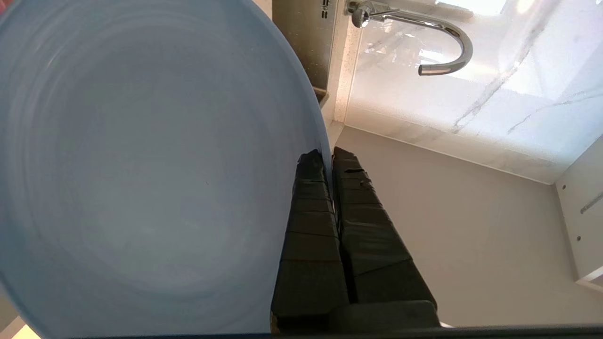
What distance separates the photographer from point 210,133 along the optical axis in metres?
0.140

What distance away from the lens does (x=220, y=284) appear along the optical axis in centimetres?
14.7

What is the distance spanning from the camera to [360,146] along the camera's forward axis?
662 millimetres

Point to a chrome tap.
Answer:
(464, 49)

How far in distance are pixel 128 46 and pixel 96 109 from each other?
0.034 meters

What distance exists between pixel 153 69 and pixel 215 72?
3.0 cm

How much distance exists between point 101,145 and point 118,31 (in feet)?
0.175

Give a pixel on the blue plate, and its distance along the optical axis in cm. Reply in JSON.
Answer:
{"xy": [141, 164], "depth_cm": 14.8}

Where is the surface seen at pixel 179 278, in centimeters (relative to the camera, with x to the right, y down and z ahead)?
(-6.1, 5.3, 15.1)

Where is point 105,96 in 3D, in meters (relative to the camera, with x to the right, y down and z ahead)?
(-0.091, -0.036, 0.139)

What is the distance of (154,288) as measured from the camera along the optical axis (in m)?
0.151

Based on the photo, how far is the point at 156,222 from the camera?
5.96 inches

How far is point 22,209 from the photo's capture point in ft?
0.458

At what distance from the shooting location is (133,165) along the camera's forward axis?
0.485 ft

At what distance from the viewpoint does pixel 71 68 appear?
0.436 feet

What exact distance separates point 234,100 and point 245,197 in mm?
45
